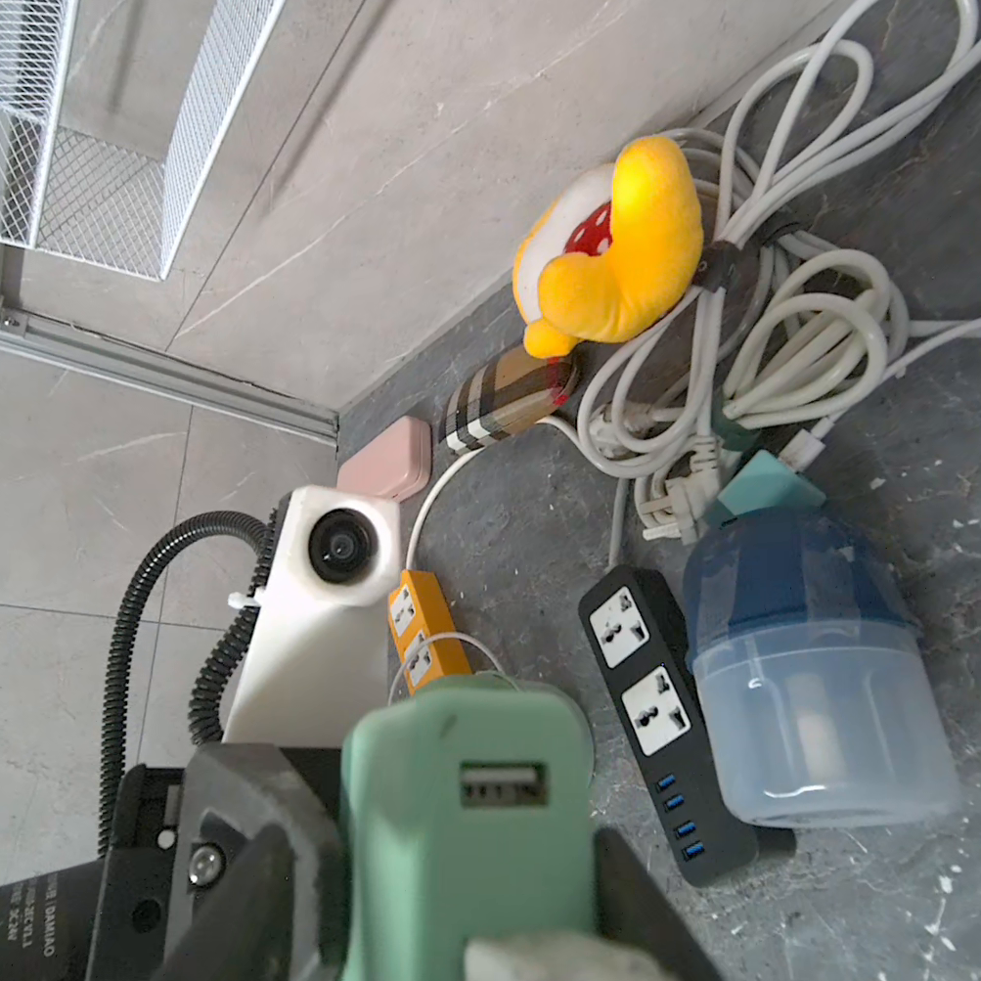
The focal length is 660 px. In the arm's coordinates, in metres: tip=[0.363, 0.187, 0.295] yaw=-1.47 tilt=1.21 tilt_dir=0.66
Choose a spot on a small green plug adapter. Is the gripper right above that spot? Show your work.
Small green plug adapter: pixel (468, 762)
Spot straight below the gripper: (448, 855)
Offset right in the image ≈ 0.021 m
Offset up in the image ≈ 0.010 m
Image right, in the arm's axes = (cos(yaw), sin(yaw)) = (cos(-1.47), sin(-1.47)) = (0.101, -0.995)
Image up, in the arm's axes = (-sin(yaw), cos(yaw)) = (0.995, 0.101)
Move = offset right · image right + offset up · image up = 0.021 · (0.101, -0.995) + 0.010 · (0.995, 0.101) = (0.012, -0.020) m
Target = tip + move = (0.363, 0.187) + (0.012, -0.020) = (0.375, 0.167) m
Distance to move = √(0.012² + (-0.020)²) = 0.023 m
Lined up (within 0.02 m)? 0.023 ≥ 0.02, so no
